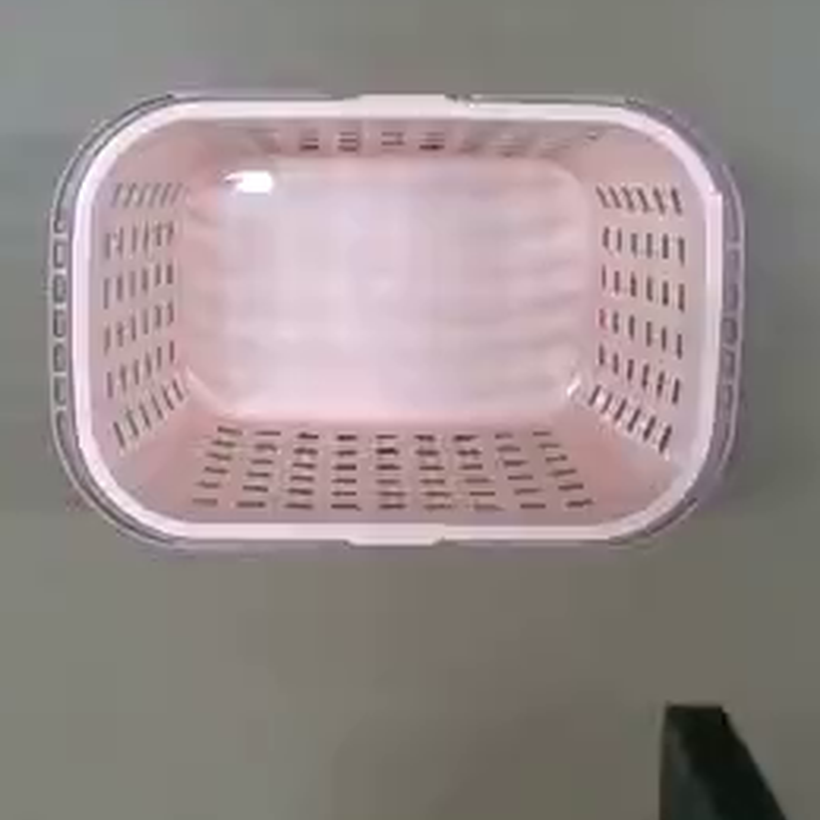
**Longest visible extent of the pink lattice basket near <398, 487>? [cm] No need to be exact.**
around 30 cm

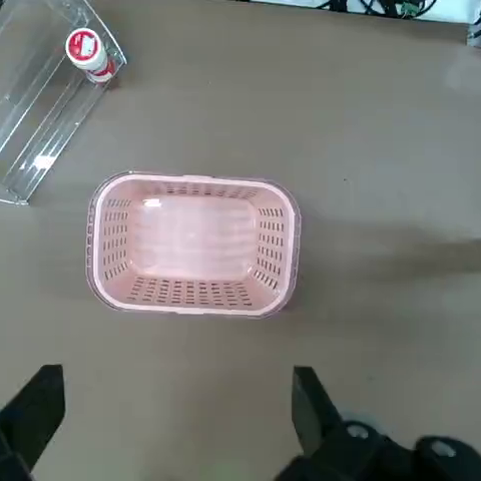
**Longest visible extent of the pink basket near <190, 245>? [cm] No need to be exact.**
around 30 cm

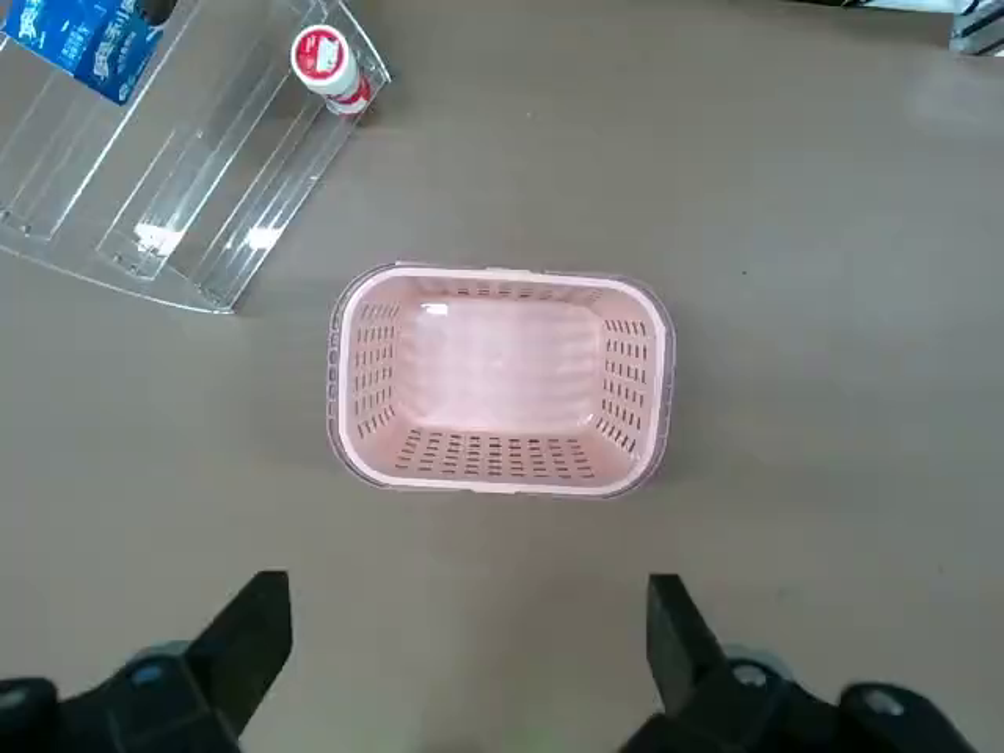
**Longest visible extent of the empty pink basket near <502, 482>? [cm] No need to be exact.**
around 30 cm

